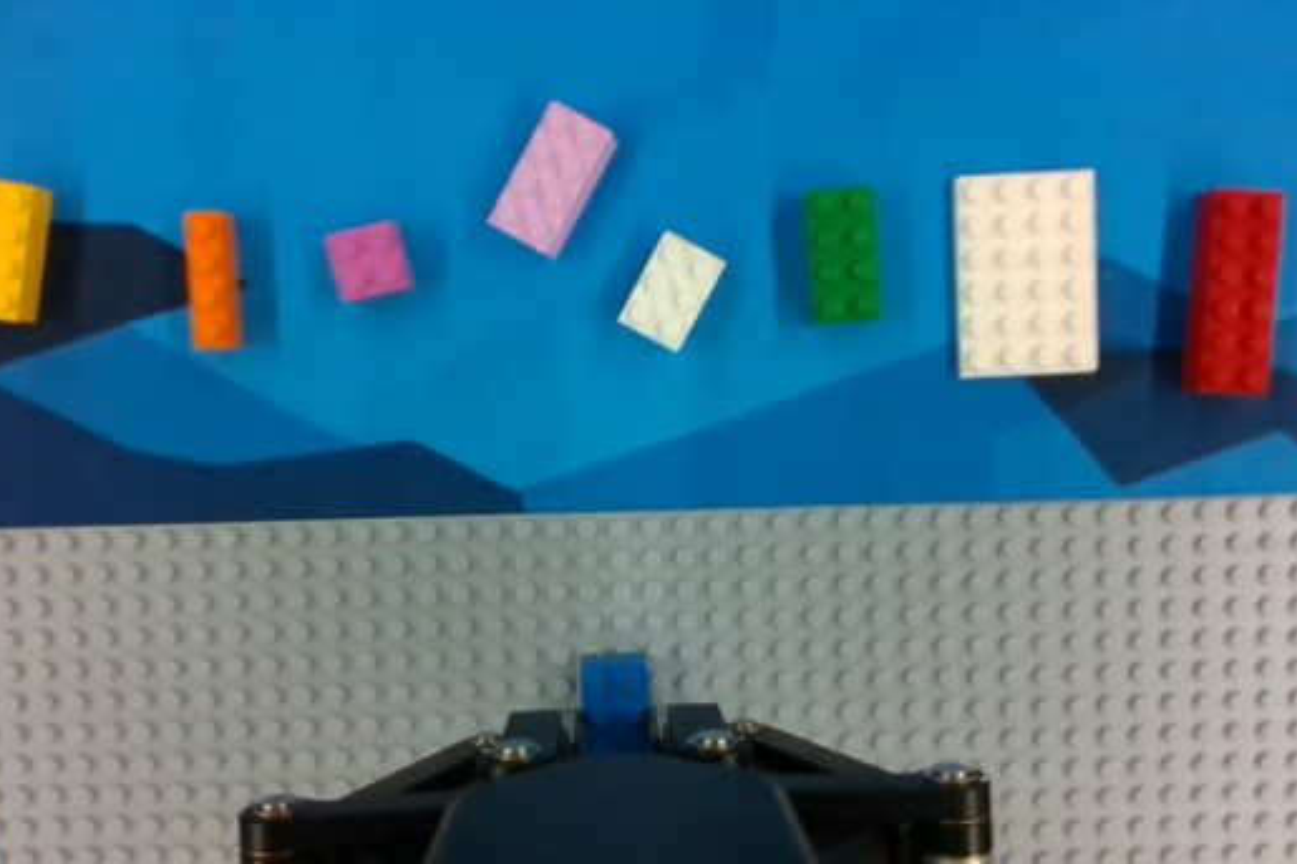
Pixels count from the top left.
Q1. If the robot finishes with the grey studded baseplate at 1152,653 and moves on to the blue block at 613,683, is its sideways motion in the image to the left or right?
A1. left

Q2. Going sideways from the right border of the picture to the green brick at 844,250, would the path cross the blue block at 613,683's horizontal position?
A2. no

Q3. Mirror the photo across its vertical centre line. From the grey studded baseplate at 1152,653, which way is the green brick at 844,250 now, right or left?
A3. right

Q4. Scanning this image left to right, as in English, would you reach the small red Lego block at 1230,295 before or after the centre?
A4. after

